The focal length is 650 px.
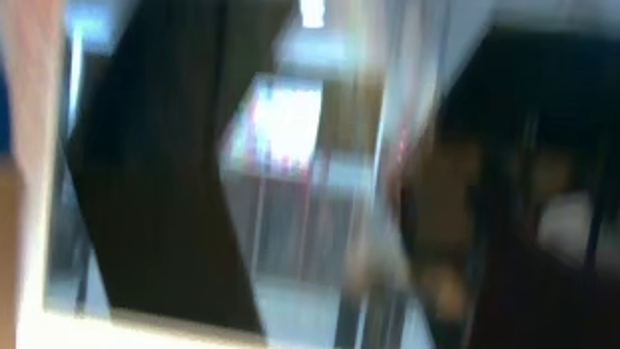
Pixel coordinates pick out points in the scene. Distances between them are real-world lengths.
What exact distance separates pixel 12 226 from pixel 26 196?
3.9 centimetres

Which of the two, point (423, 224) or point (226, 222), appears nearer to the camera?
point (423, 224)

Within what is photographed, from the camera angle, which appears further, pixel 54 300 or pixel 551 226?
pixel 54 300

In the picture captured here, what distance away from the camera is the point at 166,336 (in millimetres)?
785

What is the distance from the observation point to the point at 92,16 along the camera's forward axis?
2.611 ft

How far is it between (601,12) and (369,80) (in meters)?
0.250

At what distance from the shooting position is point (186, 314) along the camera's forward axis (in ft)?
2.601

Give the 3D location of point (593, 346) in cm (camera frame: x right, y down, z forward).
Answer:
(31.2, 18.9, 67.0)

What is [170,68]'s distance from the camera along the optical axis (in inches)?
30.50

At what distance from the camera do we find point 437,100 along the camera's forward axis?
69.6 centimetres

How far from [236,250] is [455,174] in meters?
0.269

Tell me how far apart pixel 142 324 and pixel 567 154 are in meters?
0.538

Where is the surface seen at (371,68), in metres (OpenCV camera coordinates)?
(0.069, -0.114, 0.713)

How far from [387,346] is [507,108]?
298 mm

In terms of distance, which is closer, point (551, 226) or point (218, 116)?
point (551, 226)

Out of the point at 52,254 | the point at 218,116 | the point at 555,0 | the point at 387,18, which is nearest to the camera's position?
the point at 555,0

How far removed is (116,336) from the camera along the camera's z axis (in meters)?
0.790

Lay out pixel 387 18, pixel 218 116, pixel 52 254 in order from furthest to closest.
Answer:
pixel 52 254 > pixel 218 116 > pixel 387 18

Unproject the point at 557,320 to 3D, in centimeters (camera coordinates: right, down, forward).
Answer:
(27.3, 16.0, 67.8)

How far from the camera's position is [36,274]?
0.833 m

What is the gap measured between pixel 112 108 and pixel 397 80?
337 mm

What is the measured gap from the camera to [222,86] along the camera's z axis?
76.0 cm

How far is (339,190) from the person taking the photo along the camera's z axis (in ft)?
2.400
